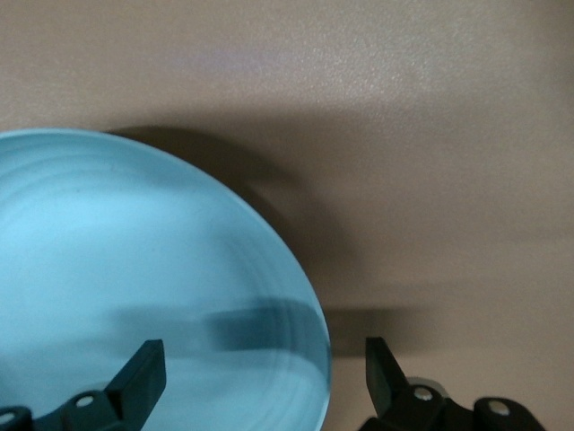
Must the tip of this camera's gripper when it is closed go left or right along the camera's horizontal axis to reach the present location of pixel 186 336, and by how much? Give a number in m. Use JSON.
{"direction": "left", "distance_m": 0.038}

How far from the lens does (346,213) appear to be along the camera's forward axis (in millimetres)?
146

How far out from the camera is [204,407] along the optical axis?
175mm

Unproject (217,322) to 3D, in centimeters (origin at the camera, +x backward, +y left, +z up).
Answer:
(-16.3, 3.4, -5.0)

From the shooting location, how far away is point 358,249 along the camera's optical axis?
0.150 metres

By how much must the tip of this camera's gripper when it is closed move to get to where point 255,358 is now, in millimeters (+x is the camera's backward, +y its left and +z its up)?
(-4, 6, -9)

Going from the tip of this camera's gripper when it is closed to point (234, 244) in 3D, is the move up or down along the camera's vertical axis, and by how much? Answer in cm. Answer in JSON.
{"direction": "up", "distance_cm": 4.8}

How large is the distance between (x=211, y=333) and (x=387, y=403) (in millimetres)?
87

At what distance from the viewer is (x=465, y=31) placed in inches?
4.89

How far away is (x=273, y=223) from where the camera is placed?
150 millimetres

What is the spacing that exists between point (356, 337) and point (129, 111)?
0.459ft

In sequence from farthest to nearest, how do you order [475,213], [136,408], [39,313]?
1. [39,313]
2. [475,213]
3. [136,408]

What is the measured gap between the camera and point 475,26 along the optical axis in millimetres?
124

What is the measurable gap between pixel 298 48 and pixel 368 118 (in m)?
0.037

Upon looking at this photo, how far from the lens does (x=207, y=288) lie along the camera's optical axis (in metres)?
0.157

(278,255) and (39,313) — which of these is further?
(39,313)

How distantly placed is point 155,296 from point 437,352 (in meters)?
0.134

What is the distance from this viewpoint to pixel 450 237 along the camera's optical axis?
14.6cm

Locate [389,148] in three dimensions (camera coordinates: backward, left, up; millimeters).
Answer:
(-137, -40, 27)

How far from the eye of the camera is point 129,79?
0.135 meters

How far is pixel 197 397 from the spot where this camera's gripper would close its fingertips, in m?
0.049

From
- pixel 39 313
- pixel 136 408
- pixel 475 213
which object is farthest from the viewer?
pixel 39 313

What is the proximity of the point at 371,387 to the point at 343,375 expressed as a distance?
0.111 ft

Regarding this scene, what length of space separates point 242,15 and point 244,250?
0.091 metres

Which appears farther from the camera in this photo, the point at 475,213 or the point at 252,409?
the point at 252,409

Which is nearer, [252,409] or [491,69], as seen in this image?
[491,69]

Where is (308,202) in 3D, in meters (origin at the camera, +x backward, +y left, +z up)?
(-0.146, -0.008, 0.006)
